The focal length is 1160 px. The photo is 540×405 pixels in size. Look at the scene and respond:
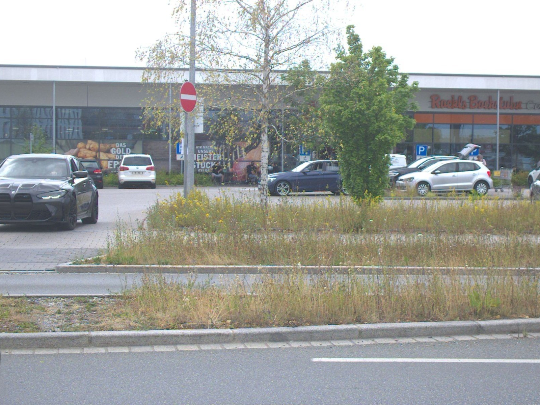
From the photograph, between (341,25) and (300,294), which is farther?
(341,25)

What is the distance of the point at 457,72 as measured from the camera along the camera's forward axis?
2623 inches

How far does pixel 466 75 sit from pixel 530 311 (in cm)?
5801

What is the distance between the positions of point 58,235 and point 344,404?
13.5 m

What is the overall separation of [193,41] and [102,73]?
136 feet

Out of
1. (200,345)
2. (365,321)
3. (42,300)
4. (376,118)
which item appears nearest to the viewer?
(200,345)

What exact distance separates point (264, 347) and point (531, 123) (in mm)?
65635

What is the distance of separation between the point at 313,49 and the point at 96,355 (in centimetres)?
1457

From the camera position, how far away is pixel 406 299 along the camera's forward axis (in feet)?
33.2

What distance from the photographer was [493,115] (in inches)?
2833

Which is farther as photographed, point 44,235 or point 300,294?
point 44,235

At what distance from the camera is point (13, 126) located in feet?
221

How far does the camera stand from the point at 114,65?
63.7 meters

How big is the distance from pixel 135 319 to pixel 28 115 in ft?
195

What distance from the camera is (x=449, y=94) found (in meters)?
71.2

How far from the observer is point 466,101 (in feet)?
235

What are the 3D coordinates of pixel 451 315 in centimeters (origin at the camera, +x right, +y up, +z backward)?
(154, -95, -978)

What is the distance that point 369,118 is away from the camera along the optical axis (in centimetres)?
2846

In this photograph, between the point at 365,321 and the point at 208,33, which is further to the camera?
the point at 208,33

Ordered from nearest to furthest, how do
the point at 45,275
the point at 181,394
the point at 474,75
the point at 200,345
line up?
1. the point at 181,394
2. the point at 200,345
3. the point at 45,275
4. the point at 474,75

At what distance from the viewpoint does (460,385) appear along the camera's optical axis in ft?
25.8

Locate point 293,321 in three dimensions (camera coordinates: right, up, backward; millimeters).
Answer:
(193, -984, -9620)

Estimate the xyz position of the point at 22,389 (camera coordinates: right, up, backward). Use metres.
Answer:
(-1.60, -1.20, -7.47)
